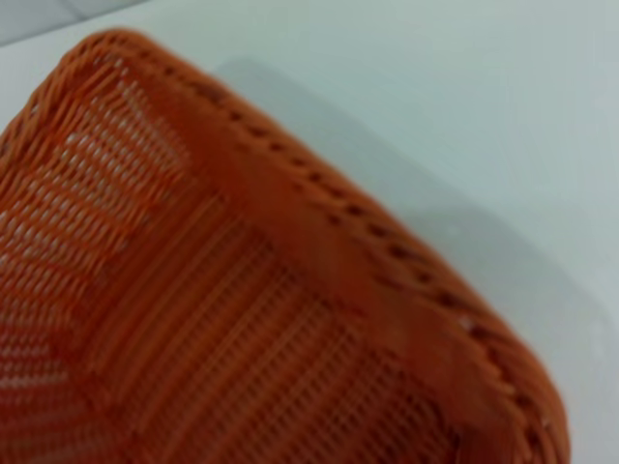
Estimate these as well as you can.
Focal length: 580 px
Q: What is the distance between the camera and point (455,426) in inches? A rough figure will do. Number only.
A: 10
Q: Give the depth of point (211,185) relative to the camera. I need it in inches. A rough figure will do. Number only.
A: 13
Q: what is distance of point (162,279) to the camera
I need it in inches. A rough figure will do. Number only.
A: 13
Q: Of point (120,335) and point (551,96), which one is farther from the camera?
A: point (120,335)
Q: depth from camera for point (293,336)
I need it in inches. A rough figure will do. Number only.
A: 12
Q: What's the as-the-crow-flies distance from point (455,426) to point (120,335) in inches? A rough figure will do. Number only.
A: 8
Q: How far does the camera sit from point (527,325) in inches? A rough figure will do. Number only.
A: 10
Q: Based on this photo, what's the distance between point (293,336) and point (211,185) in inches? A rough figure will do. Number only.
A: 4
